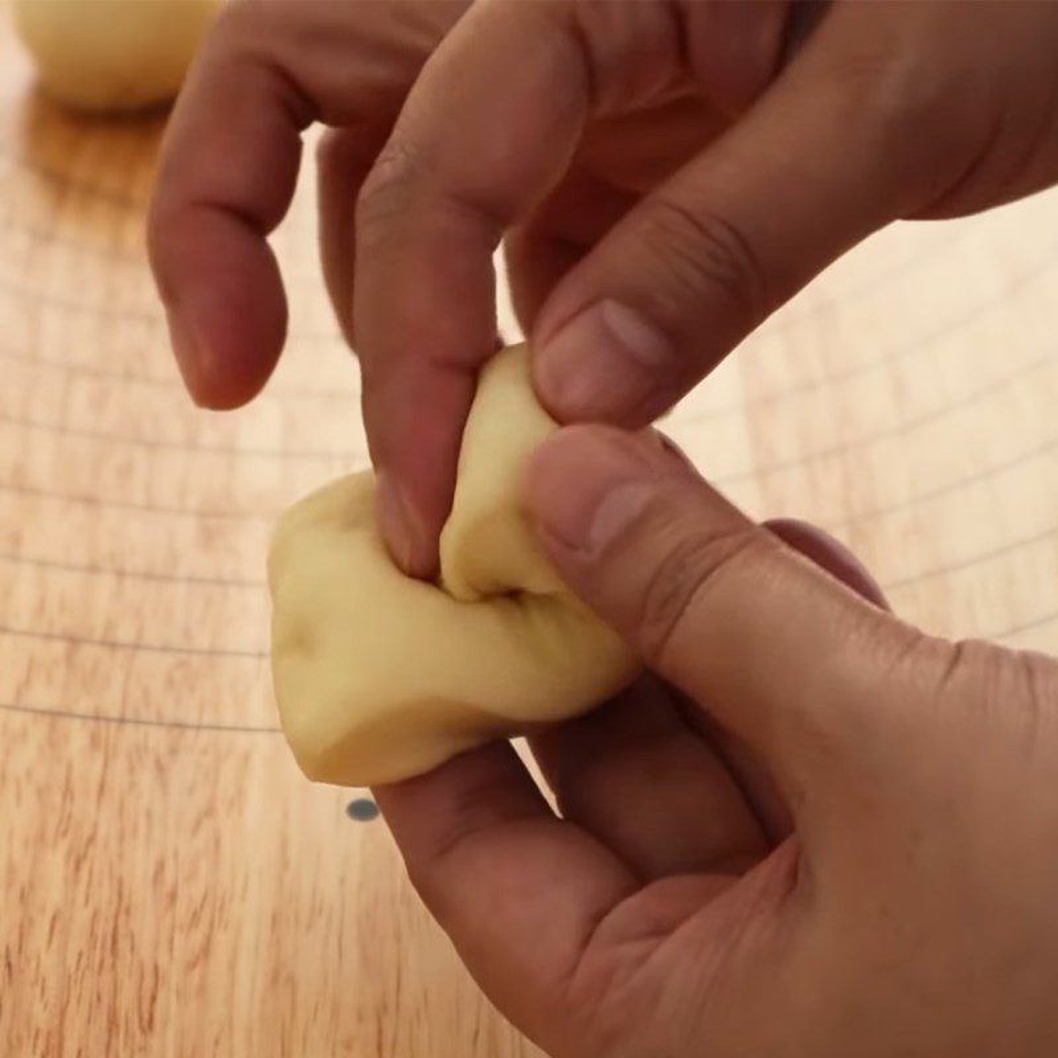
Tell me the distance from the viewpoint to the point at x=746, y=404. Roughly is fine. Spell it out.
Sixteen inches

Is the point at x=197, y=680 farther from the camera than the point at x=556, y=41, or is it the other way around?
The point at x=197, y=680

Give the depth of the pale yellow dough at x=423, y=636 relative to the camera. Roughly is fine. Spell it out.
Eleven inches

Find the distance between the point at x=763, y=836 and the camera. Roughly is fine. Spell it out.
Twelve inches

